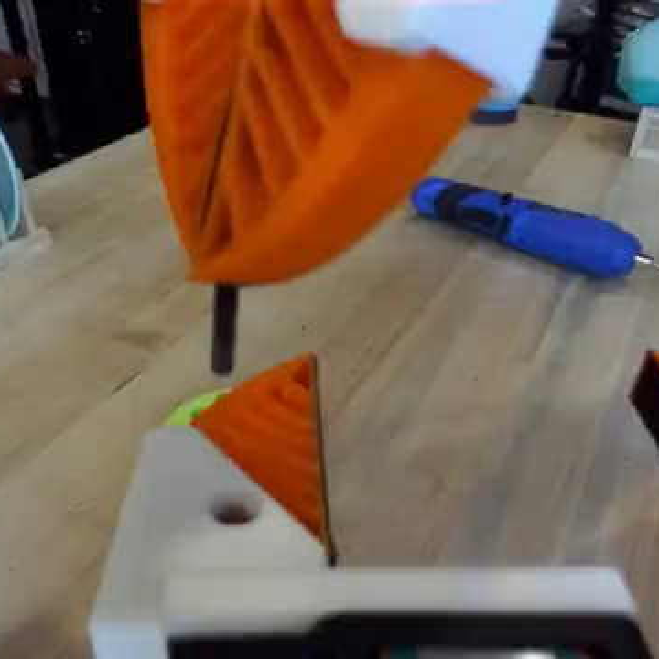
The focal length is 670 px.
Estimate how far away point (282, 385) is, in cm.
17.5
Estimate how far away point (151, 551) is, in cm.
12.6
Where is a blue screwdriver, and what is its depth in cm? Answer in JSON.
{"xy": [564, 237], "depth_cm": 54.1}
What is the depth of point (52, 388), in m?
0.43
